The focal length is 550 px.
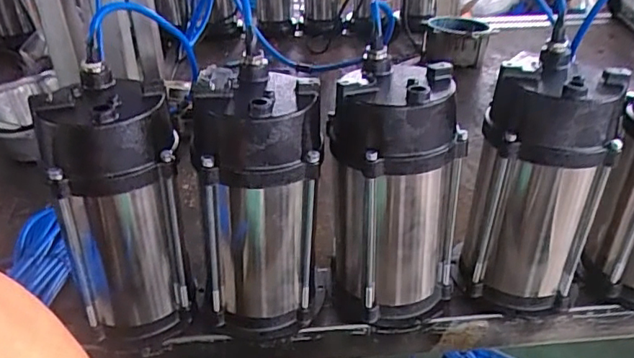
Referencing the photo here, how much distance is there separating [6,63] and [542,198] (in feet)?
3.734

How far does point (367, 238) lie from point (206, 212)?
159mm

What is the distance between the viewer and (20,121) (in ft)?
2.705

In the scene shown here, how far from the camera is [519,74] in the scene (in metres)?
0.520

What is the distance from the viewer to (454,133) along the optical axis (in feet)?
1.666

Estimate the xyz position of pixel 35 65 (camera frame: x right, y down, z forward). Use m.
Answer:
(-0.482, -0.194, 0.937)

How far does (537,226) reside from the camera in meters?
0.561

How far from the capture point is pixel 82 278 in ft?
1.759

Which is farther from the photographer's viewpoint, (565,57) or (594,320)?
(594,320)

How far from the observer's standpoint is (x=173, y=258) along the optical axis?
55.9 cm

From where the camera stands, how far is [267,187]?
475 mm

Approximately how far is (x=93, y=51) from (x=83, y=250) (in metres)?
0.186

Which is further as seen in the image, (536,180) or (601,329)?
(601,329)

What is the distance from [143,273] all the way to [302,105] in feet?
0.791

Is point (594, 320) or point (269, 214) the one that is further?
point (594, 320)

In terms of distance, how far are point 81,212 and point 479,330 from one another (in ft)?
1.417

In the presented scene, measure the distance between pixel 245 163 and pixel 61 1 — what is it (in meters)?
0.456

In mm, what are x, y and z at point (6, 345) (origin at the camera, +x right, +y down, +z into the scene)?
(-146, 78, 257)

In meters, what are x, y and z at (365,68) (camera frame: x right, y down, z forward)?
(0.048, -0.107, 0.535)

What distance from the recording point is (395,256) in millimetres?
547

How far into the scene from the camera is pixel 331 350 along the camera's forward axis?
0.606 metres
